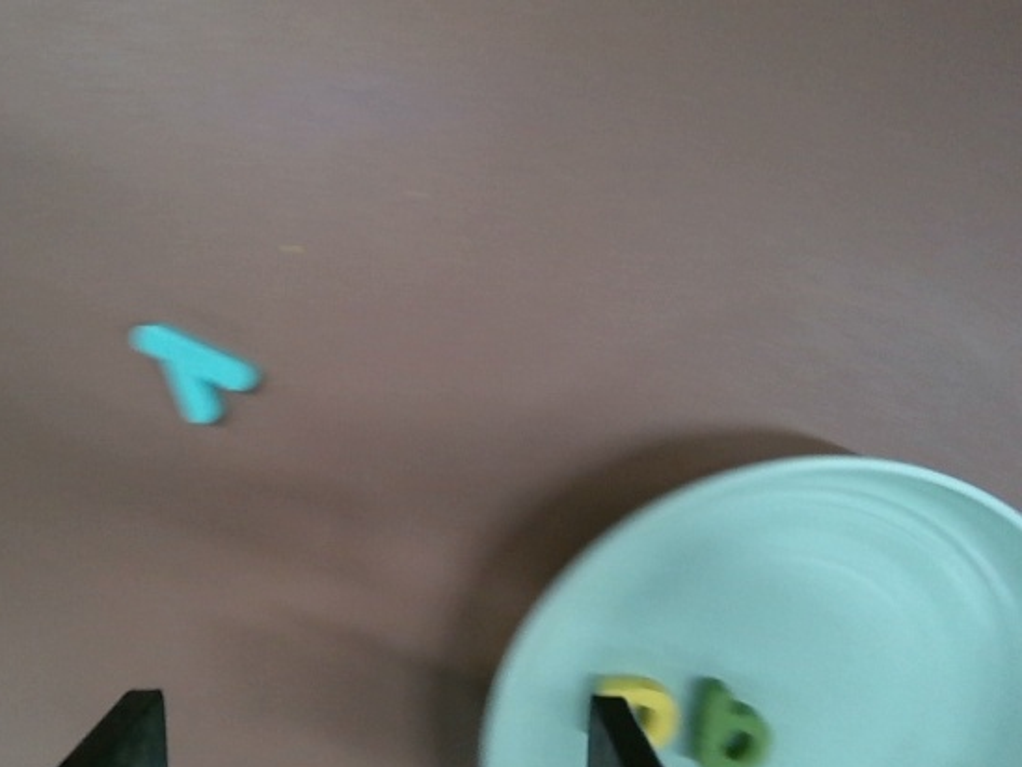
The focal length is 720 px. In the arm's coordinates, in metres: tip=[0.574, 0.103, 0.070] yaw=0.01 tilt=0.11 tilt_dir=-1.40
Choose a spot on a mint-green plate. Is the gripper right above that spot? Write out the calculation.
Mint-green plate: at (846, 587)
Spot straight below the gripper: (391, 581)
Error right in the image ≈ 0.150 m
Error up in the image ≈ -0.002 m
Image right, in the arm's axes = (cos(yaw), sin(yaw)) = (cos(0.01), sin(0.01)) = (1.000, 0.010)
Image up, in the arm's axes = (-sin(yaw), cos(yaw)) = (-0.010, 1.000)
Move = error right × image right + error up × image up = 0.150 × (1.000, 0.010) + (-0.002) × (-0.010, 1.000) = (0.150, -0.001) m
Goal = tip + move = (0.574, 0.103) + (0.150, -0.001) = (0.724, 0.102) m
Length of the move = √(0.150² + (-0.001)²) = 0.150 m
Lined up (within 0.02 m)? 0.150 ≥ 0.02, so no
